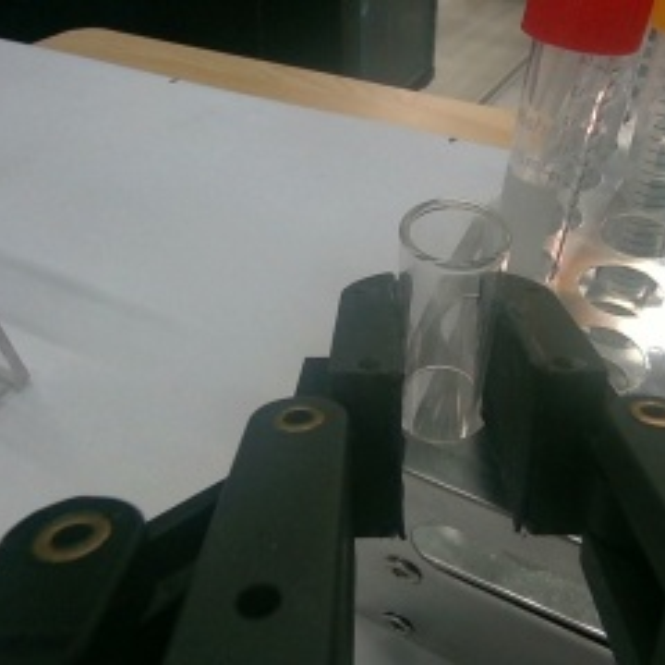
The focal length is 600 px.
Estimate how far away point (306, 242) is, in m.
0.271
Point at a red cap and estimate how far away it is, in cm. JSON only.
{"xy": [616, 31], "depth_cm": 9.9}
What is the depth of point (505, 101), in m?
2.093
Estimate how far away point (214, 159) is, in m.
0.325
